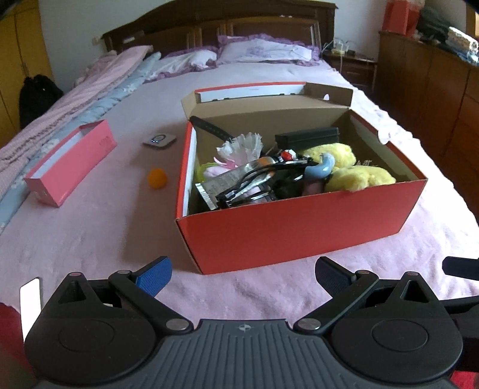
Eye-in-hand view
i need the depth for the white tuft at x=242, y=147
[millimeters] The depth is 312mm.
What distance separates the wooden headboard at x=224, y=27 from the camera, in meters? 1.401m.
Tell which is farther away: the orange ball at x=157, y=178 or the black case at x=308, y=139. The orange ball is deeper.
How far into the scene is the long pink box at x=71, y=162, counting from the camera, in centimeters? I'd say 45.1cm.
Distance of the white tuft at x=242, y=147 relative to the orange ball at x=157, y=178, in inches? Somewhere around 8.1in.
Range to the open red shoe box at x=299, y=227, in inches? The depth is 10.0in.
